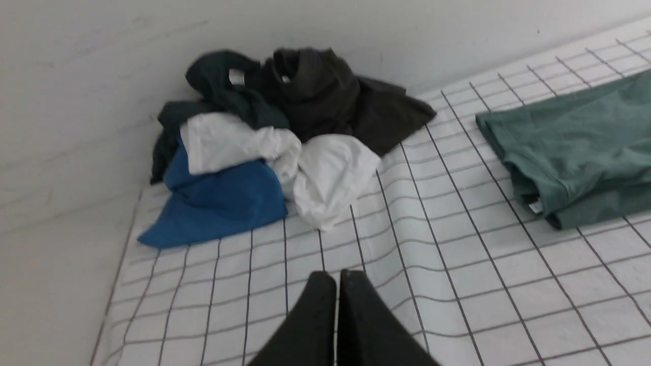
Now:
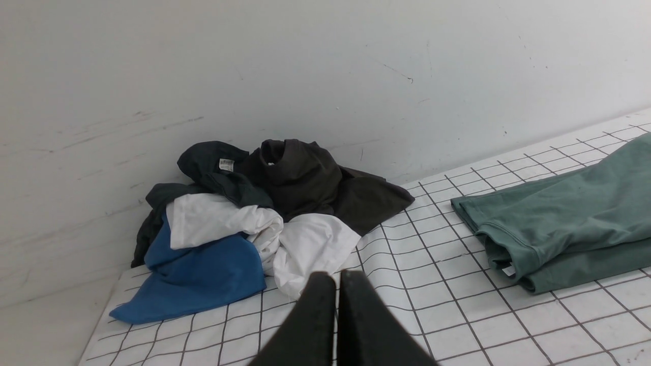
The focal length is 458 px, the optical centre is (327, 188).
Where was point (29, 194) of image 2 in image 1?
[36, 115]
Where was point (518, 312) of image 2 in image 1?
[542, 249]
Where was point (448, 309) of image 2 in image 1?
[471, 243]
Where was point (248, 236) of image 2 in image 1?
[266, 161]
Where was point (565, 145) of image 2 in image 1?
[602, 47]
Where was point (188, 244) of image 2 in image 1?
[207, 170]
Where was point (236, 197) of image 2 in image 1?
[251, 119]
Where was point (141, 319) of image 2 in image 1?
[168, 244]
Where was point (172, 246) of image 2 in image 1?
[190, 171]
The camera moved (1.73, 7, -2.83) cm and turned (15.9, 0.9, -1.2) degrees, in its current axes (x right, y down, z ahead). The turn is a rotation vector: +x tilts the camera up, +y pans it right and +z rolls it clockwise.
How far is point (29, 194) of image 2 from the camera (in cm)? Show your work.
Same point in image 1: (36, 115)
Lens distortion: small
Without the rotation = (36, 115) rotated by (-15.9, -0.9, 1.2) degrees = (28, 237)
Disparity in y = 237 - 194 = 43 px
Pixels from centre = 237 - 188 = 49 px
Depth = (focal length · move down - pixels from centre · move ahead) / disparity = (458 · 7 - 49 · (-2.83)) / 43 = (3206 - (-138.67)) / 43 = 3344.67 / 43 = 77.8 cm
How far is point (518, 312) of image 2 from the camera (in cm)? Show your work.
Same point in image 1: (542, 249)
Lens distortion: small
Without the rotation = (542, 249) rotated by (-15.9, -0.9, 1.2) degrees = (548, 391)
Disparity in y = 391 - 312 = 79 px
Pixels from centre = 391 - 188 = 203 px
Depth = (focal length · move down - pixels from centre · move ahead) / disparity = (458 · 7 - 203 · (-2.83)) / 79 = (3206 - (-574.49)) / 79 = 3780.49 / 79 = 47.9 cm
